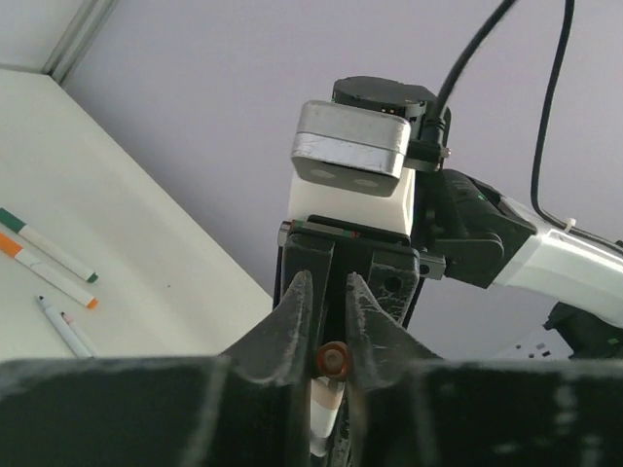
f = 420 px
### Is the white pen seen at x=71, y=340 less than 90 centimeters from where the fingers end?
yes

